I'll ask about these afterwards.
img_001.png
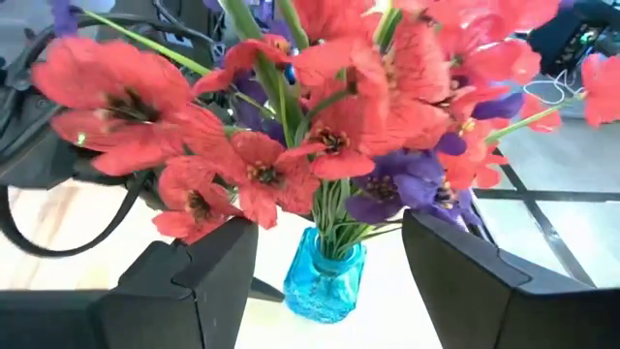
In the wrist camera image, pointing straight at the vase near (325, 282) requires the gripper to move down.
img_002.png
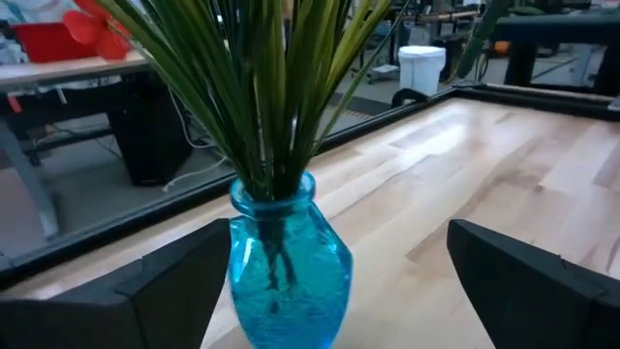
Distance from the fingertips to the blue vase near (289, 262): 2.4 inches.
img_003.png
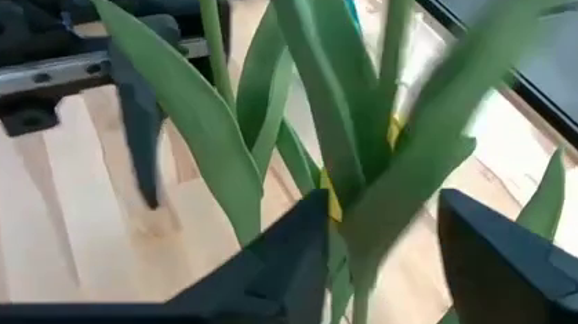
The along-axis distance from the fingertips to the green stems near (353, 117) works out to 0.4 inches.
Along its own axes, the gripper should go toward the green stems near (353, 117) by 0.4 inches to the left and 0.8 inches up.
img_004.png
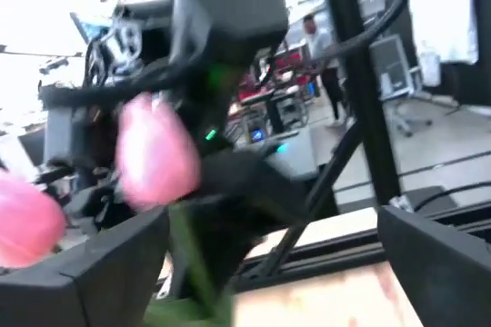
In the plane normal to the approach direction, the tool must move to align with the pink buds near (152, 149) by 2.2 inches to the left and 0.6 inches up.
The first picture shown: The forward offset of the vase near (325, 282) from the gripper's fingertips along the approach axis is 5.0 inches.
